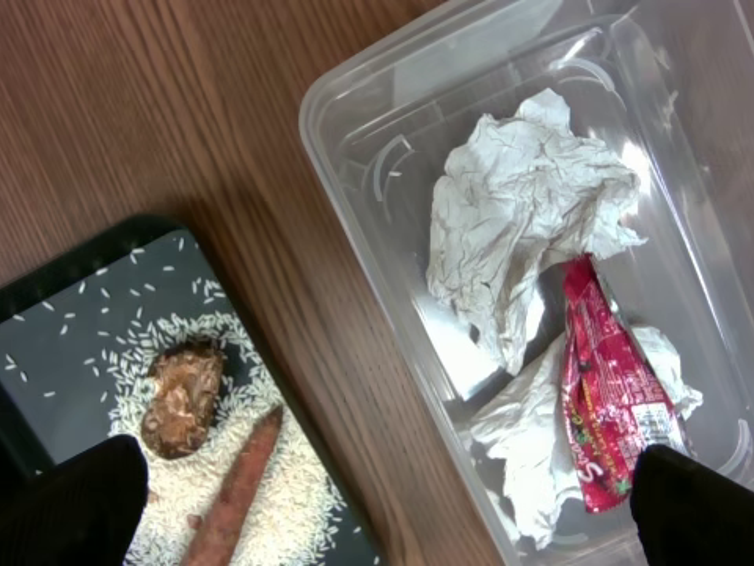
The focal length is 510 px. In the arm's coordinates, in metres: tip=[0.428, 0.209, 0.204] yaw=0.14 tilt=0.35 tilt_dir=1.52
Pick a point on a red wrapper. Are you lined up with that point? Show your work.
Red wrapper: pixel (614, 400)
Spot straight below the gripper: (365, 299)
Gap right in the image ≈ 0.133 m
Gap up in the image ≈ -0.047 m
Image right, in the arm's axes = (cos(yaw), sin(yaw)) = (cos(0.14), sin(0.14)) = (0.990, 0.140)
Image up, in the arm's axes = (-sin(yaw), cos(yaw)) = (-0.140, 0.990)
Move = gap right × image right + gap up × image up = 0.133 × (0.990, 0.140) + (-0.047) × (-0.140, 0.990) = (0.138, -0.028) m
Target = tip + move = (0.428, 0.209) + (0.138, -0.028) = (0.566, 0.181) m
Length of the move = √(0.138² + (-0.028)²) = 0.141 m
Lined up (within 0.02 m)? 0.141 ≥ 0.02, so no
